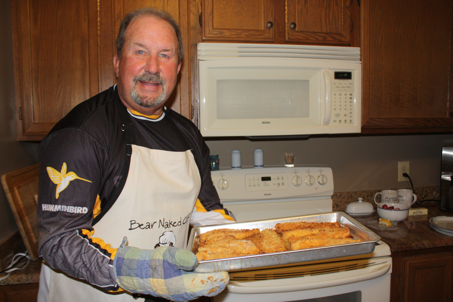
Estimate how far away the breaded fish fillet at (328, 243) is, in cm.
92.6
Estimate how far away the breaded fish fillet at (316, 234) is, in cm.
99.8
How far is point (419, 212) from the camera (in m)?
1.972
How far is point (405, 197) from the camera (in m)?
2.033
